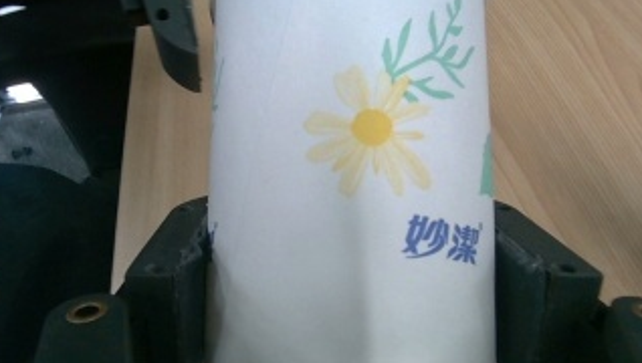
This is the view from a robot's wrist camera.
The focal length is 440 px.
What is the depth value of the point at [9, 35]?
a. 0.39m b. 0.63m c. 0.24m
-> a.
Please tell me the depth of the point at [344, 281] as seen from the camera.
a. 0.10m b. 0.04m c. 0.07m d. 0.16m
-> c.
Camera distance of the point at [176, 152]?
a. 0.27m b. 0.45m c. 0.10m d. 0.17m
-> a.
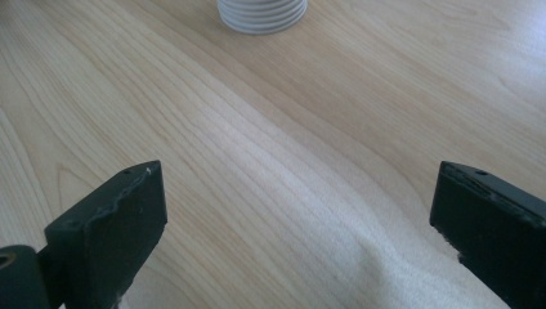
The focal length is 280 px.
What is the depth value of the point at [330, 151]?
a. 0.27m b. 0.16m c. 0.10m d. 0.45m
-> b.
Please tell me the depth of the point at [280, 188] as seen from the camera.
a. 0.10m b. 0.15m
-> b.
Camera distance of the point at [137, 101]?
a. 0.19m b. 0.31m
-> a.
